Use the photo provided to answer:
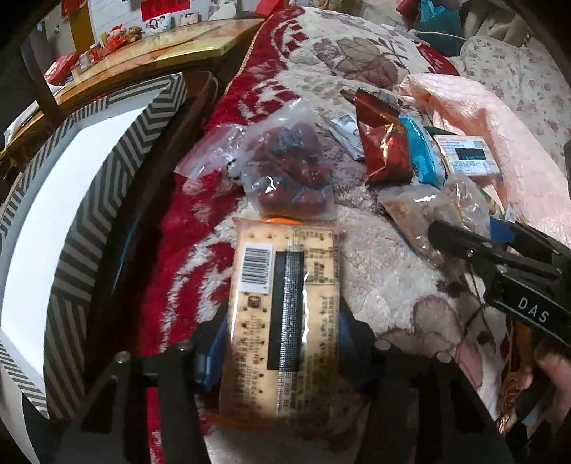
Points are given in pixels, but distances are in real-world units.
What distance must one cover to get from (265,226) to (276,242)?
0.037 feet

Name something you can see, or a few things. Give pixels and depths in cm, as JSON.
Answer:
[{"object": "long cracker pack", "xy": [285, 296], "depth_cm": 10.3}]

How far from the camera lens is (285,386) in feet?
0.28

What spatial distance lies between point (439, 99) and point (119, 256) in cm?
43.1

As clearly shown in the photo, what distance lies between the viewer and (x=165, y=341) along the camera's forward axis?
0.377ft

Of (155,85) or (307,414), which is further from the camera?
(155,85)

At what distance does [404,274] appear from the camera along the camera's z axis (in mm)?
133

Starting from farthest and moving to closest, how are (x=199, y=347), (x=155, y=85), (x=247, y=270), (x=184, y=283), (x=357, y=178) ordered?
(x=155, y=85)
(x=357, y=178)
(x=184, y=283)
(x=247, y=270)
(x=199, y=347)

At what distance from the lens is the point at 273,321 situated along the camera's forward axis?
0.321ft

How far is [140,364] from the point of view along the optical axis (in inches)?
2.59

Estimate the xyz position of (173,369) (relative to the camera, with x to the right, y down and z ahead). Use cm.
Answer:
(-3.9, 4.4, 6.2)

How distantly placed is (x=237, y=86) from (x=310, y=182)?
253 millimetres

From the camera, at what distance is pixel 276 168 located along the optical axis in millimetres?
125

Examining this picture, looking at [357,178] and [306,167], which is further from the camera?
[357,178]

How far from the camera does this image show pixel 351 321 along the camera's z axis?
9.6cm

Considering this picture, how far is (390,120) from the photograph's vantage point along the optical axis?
0.424 feet

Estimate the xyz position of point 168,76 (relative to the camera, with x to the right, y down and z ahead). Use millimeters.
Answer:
(-132, -196, 170)

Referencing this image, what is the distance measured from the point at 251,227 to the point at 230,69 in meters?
0.51
